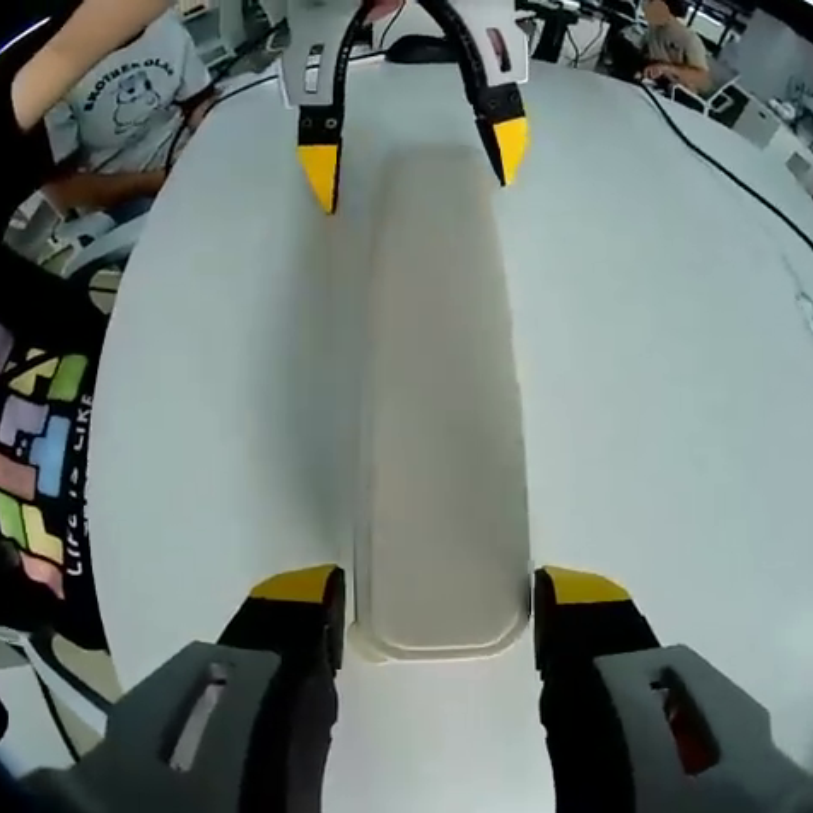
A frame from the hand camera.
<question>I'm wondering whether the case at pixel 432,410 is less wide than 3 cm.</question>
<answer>Nope</answer>
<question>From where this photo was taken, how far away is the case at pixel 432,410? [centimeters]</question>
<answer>11 cm</answer>
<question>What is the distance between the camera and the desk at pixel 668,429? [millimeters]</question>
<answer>153 mm</answer>
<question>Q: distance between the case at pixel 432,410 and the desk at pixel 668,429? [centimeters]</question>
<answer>12 cm</answer>
